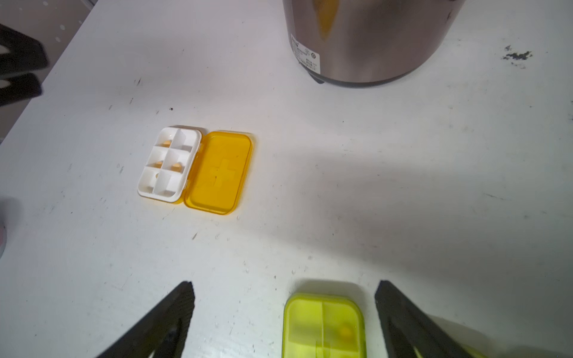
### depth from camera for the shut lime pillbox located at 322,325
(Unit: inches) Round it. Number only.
7

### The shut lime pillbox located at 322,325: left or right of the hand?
right

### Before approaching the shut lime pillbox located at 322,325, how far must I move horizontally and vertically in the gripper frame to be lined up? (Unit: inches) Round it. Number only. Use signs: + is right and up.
(1, -4)

